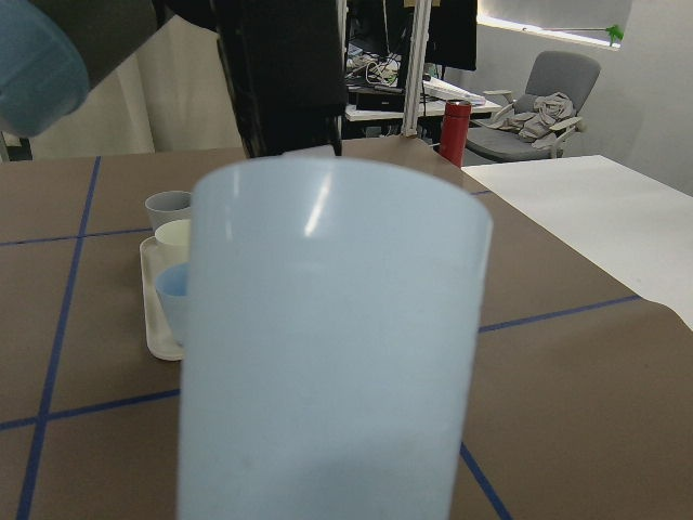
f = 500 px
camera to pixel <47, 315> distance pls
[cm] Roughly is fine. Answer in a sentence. The distance from the camera to pixel <47, 315> is 65 cm.
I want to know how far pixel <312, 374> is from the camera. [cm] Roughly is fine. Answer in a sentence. From where the picture was taken, pixel <312, 374> is about 11 cm away.
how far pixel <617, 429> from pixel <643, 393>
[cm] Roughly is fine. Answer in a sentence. The segment joining pixel <617, 429> and pixel <643, 393> has a length of 8 cm.
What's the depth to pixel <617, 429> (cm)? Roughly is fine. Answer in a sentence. From where the picture was taken, pixel <617, 429> is about 53 cm away.
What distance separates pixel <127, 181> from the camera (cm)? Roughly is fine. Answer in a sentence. The depth of pixel <127, 181> is 103 cm.
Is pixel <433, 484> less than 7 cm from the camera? Nope
